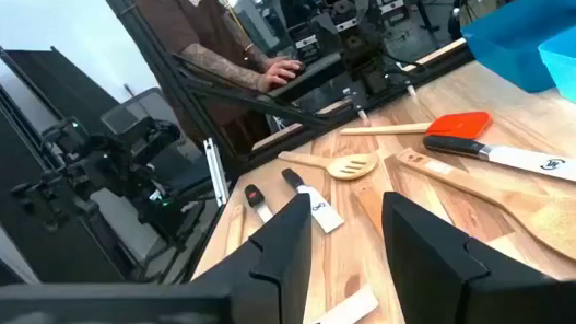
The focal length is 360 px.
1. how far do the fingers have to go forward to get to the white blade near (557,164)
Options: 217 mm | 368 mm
217 mm
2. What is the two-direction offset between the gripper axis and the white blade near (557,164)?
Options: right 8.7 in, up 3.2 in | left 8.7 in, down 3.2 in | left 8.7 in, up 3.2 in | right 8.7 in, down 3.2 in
right 8.7 in, down 3.2 in
